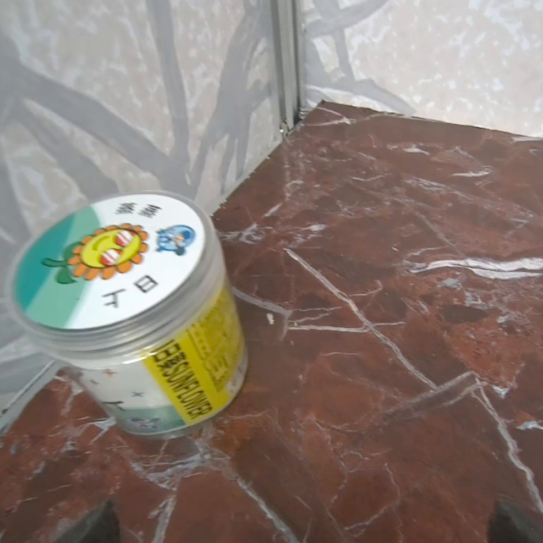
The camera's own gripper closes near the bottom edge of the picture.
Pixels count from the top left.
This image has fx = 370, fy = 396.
[request] Tell me the distance from the viewpoint to the sunflower lid. (Unit: millimeters)
[reply] 150 mm
[request] Along the gripper's forward direction, how far do the fingertips have left to the sunflower-labelled can? (Unit: millimeters)
[reply] 63 mm
[request] My hand camera: how far up or down to the sunflower-labelled can from my aim? (Unit: millimeters)
[reply] 31 mm up
